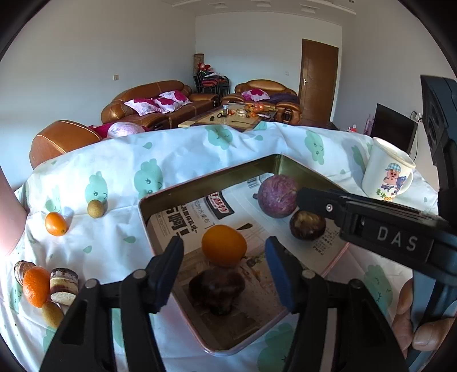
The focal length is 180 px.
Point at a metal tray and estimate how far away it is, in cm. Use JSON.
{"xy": [205, 177], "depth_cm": 19.1}
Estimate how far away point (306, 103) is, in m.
3.458
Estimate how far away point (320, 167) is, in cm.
27.6
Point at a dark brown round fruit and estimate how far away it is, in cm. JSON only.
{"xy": [306, 225], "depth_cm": 16.0}
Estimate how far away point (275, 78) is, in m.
3.299
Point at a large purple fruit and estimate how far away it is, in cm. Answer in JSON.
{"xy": [278, 196], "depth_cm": 17.0}
